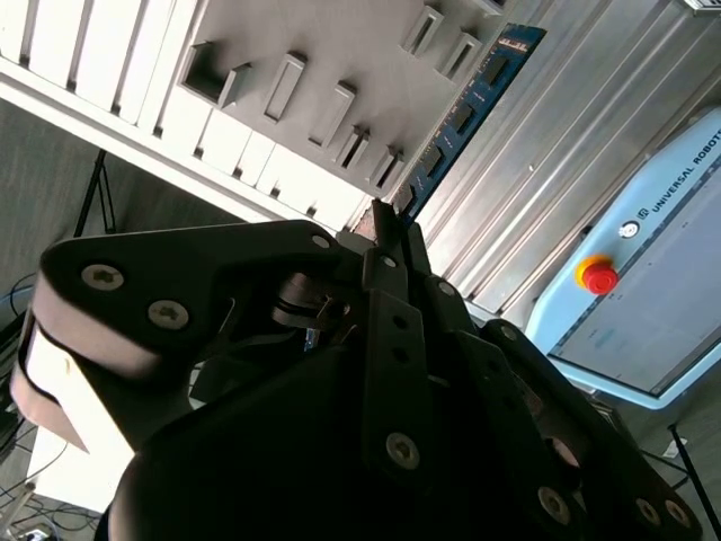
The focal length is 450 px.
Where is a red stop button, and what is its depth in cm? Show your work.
Position in the image: (596, 274)
Edge pixels: (576, 283), (615, 268)
Size in pixels = sqrt((615 - 576)^2 + (283 - 268)^2) = 42 px
Physical size ≈ 3.8 cm
Depth = focal length * physical size / size in pixels = 450 * 3.8 / 42 = 40.7 cm
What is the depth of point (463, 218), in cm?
44.9
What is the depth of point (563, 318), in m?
0.458
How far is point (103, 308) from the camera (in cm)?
7.1
